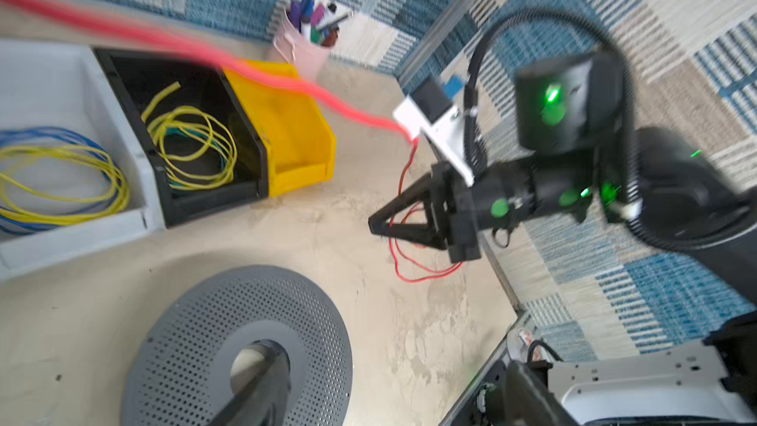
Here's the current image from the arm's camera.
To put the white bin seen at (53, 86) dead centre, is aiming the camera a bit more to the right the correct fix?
no
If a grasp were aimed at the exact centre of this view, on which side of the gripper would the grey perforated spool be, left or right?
left
